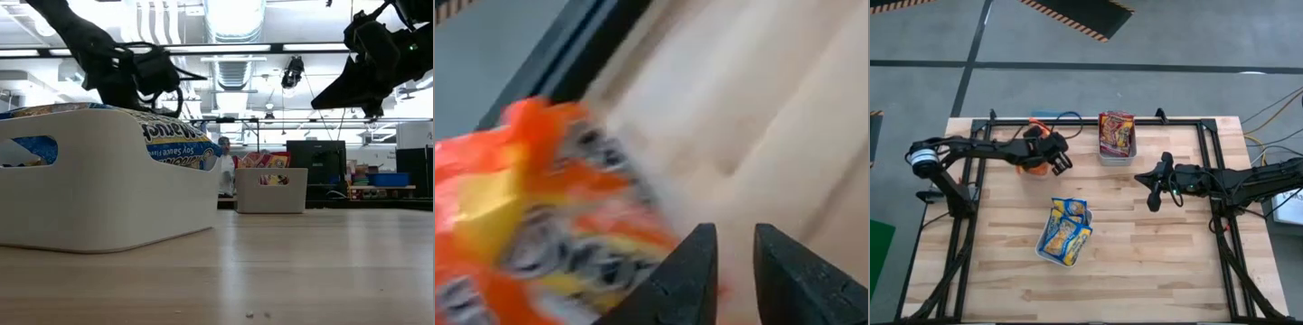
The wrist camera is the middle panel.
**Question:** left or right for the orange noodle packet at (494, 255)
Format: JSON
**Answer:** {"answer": "left"}

